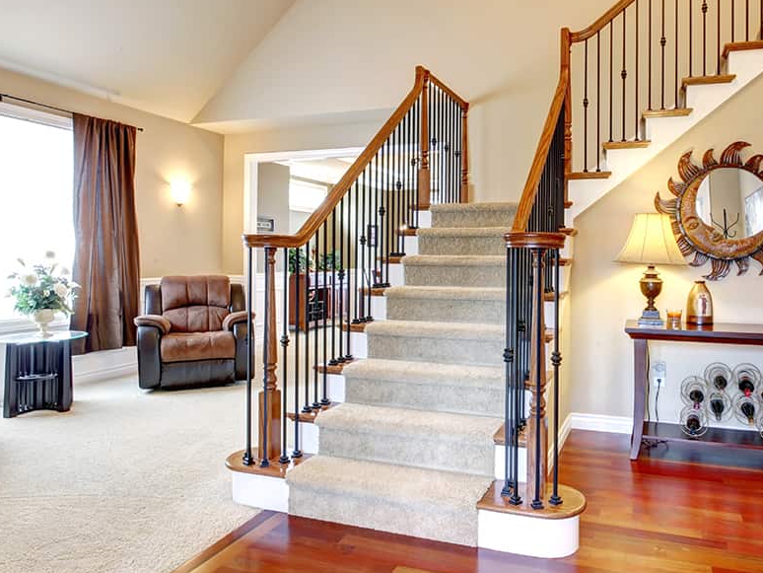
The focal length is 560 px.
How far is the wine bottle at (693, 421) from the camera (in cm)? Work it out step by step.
Opposite edges: (693, 404), (693, 439)
Physical span ≈ 20.2 cm
Span in the image = 439 - 404 = 35 px
Depth = focal length * physical span / span in the image = 560 * 20.2 / 35 = 323.2 cm
